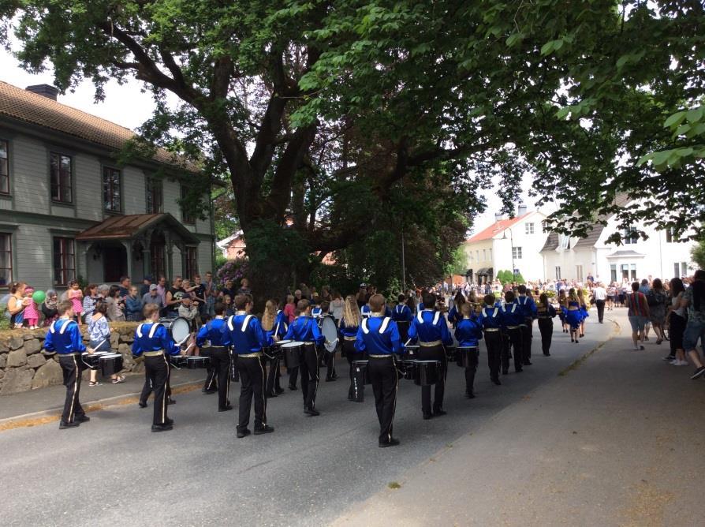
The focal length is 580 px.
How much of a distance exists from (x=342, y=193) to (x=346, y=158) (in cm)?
551

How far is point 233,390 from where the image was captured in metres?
11.3

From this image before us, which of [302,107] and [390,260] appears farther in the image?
[390,260]

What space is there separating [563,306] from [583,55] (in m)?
12.6

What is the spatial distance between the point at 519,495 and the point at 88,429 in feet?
21.0

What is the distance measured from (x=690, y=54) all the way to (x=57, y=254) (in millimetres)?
22312

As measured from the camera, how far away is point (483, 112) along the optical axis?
907cm

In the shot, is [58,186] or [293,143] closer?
[293,143]

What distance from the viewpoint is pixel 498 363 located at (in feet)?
38.3

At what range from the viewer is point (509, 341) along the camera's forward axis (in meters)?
13.3

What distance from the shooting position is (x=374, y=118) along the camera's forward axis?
12.9 m

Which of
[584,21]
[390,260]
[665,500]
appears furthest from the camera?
[390,260]

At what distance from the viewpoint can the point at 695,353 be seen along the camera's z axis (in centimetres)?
1093

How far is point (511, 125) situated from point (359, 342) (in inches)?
301

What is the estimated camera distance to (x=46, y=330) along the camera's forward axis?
11445 mm

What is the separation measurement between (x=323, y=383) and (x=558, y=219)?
8544 mm

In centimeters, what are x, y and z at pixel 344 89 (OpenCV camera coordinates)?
(-15, -308, 1018)

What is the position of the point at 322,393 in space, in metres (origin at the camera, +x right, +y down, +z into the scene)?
(-0.58, 2.46, 10.93)

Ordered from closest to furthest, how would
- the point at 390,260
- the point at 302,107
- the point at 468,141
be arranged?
1. the point at 302,107
2. the point at 468,141
3. the point at 390,260

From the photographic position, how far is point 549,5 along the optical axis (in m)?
7.20

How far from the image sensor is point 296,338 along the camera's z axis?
9648 mm

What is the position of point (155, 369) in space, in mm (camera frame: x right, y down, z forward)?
(-2892, 1559, 8461)

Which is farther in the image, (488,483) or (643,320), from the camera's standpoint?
(643,320)
